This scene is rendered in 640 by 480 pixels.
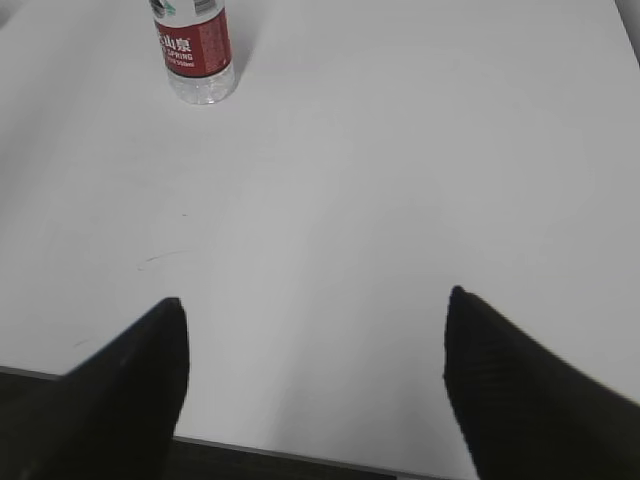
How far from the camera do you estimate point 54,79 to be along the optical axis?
0.499 m

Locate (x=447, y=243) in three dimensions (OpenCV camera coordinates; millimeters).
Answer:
(102, 18, 401)

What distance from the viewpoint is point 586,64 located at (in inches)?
21.39

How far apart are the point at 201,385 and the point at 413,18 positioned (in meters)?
0.472

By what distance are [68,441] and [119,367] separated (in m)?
0.019

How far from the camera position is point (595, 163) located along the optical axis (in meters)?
0.458

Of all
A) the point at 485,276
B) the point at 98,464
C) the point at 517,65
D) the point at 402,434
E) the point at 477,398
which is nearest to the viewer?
the point at 98,464

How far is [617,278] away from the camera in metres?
0.388

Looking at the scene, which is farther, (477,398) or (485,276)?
(485,276)

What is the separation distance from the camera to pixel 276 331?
35.3 cm

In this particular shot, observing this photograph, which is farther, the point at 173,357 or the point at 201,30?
the point at 201,30

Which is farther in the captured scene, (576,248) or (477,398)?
(576,248)

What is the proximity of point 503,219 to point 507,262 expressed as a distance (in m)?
0.043

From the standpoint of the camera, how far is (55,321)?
0.353 meters

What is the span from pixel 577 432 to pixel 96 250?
1.251 ft

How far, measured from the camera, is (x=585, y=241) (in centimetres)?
40.7

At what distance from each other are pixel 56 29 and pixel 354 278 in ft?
1.448

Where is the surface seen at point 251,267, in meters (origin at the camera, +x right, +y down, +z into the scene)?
(-0.055, 0.036, 0.382)

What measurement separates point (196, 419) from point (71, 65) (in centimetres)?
39.2

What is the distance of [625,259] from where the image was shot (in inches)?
15.70

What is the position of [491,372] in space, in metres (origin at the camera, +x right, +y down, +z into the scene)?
(0.033, 0.029, 0.096)

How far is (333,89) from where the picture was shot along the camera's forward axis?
19.95 inches

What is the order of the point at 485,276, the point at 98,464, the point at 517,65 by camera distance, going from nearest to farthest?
the point at 98,464 → the point at 485,276 → the point at 517,65
